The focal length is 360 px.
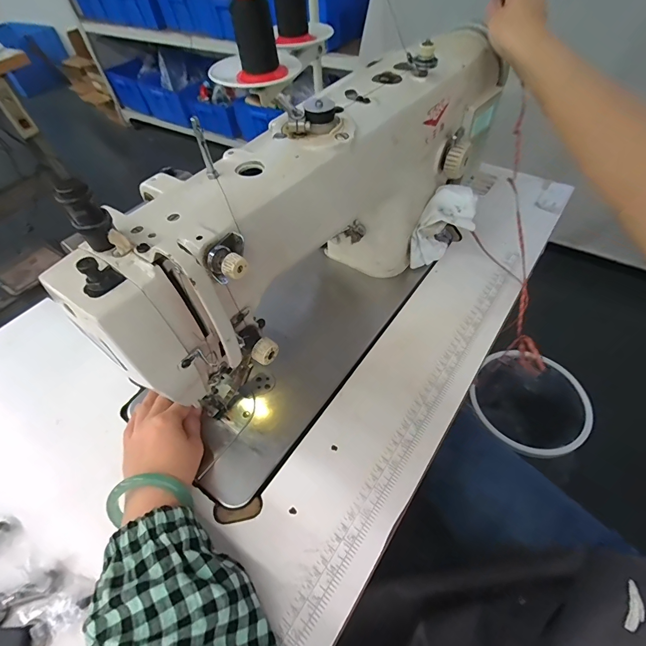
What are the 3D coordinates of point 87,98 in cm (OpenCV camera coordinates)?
(-130.9, -124.8, 199.4)

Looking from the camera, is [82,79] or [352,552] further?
[82,79]

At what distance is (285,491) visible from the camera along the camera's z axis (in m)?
0.334

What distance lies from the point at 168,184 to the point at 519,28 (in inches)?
13.86

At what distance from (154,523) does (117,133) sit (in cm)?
262.4

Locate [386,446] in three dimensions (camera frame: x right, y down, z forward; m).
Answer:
(0.062, 0.122, 0.353)

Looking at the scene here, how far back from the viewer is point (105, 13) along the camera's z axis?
1592mm

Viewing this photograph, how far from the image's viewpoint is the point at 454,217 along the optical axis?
43.6 centimetres

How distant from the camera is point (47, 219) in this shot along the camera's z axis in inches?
63.45

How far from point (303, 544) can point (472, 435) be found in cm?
35.4

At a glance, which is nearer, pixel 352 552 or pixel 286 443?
pixel 352 552

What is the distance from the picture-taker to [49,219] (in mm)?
1616

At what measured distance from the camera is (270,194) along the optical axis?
246 mm

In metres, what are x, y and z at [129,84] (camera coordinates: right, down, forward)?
(-0.966, -1.190, 1.786)

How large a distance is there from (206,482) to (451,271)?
38.9cm

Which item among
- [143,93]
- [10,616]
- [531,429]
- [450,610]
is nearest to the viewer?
[10,616]

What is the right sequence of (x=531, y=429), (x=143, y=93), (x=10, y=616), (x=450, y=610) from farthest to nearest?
1. (x=143, y=93)
2. (x=531, y=429)
3. (x=450, y=610)
4. (x=10, y=616)

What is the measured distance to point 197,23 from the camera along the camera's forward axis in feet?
4.636

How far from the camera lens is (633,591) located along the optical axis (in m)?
0.249

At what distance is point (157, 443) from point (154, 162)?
2.474m

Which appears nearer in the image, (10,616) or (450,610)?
(10,616)

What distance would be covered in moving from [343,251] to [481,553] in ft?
1.436

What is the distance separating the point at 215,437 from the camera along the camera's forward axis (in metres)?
0.367
